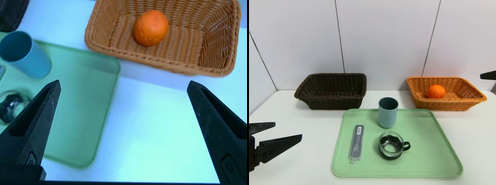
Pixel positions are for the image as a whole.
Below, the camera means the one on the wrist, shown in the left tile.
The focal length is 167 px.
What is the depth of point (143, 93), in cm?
38.9
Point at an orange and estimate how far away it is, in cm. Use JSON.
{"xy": [150, 27], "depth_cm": 34.5}
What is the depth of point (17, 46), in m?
0.360
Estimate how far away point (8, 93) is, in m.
0.360
